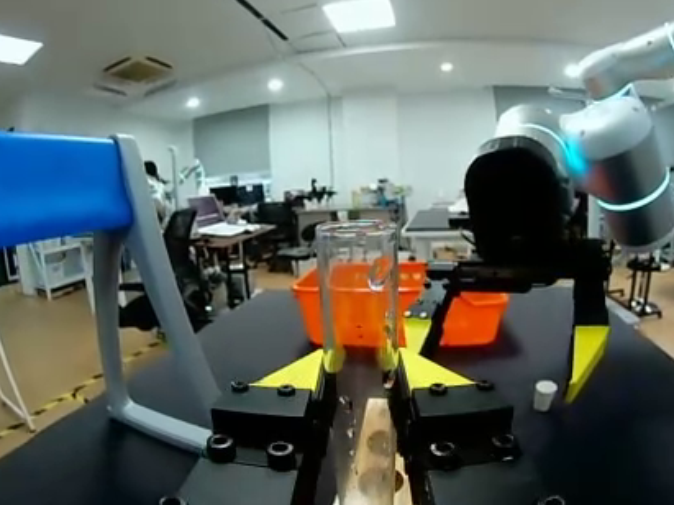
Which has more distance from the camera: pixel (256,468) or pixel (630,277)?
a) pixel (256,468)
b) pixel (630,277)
b)

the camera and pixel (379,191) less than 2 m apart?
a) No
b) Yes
a)

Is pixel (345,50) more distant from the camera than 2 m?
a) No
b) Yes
b)

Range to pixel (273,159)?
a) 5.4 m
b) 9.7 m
a)

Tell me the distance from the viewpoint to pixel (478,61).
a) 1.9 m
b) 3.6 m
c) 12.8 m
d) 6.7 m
b)

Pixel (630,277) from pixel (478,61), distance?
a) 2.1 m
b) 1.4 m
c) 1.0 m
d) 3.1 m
d)

